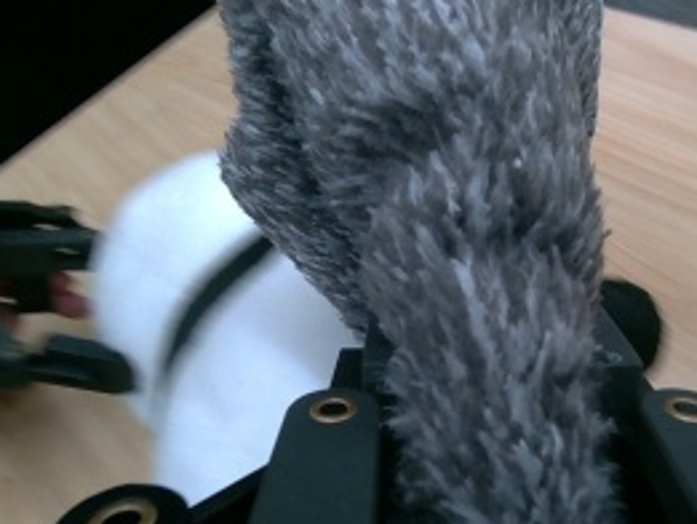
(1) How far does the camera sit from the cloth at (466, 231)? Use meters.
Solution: Approximately 0.072 meters
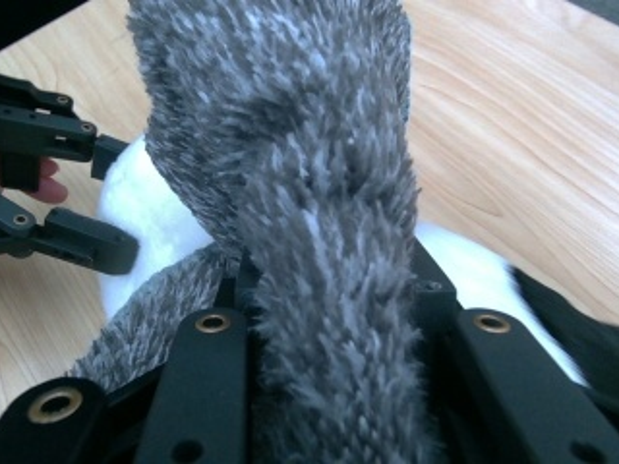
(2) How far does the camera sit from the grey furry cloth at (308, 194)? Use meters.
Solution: Approximately 0.074 meters
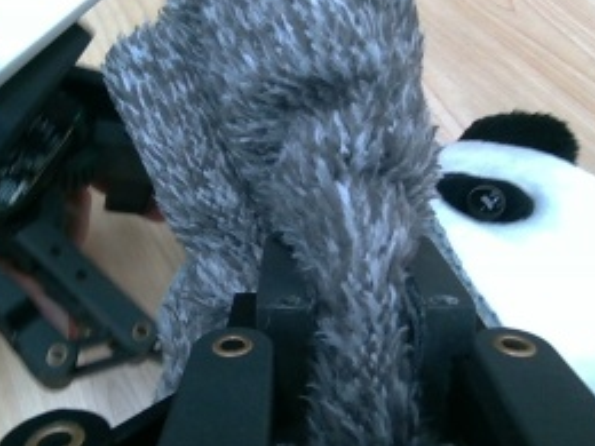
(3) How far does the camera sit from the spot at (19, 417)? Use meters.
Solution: Approximately 0.240 meters
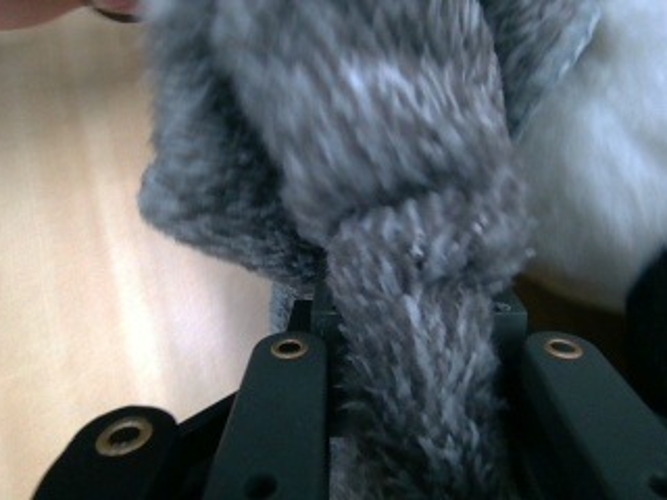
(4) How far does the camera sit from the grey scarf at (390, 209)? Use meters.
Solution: Approximately 0.075 meters
